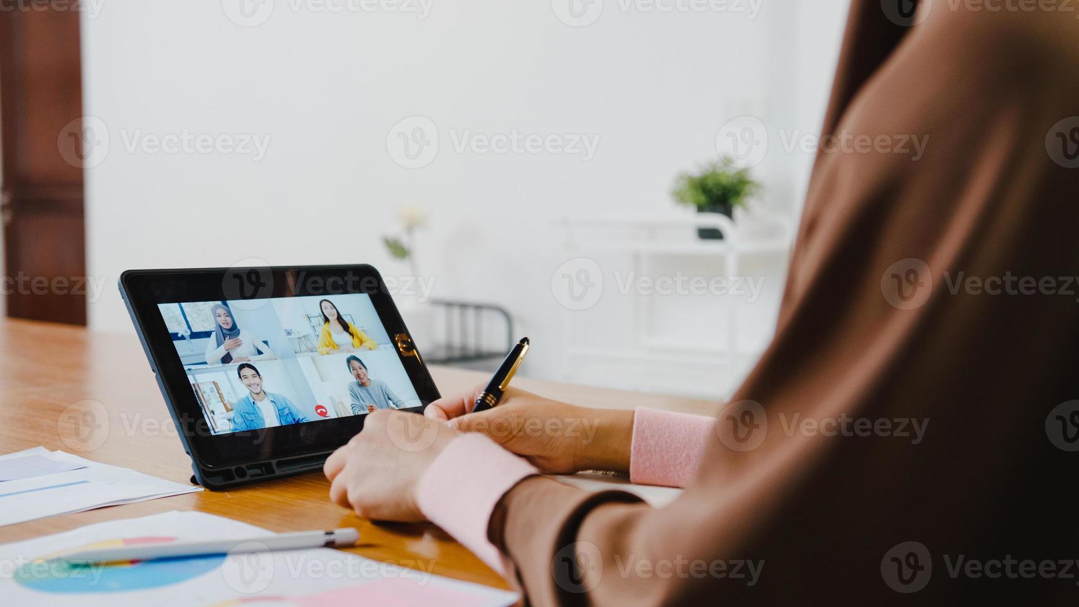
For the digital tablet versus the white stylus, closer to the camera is the white stylus.
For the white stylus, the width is 0.8 cm.
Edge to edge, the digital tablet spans 21.2 cm.
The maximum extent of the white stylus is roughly 18.9 cm.
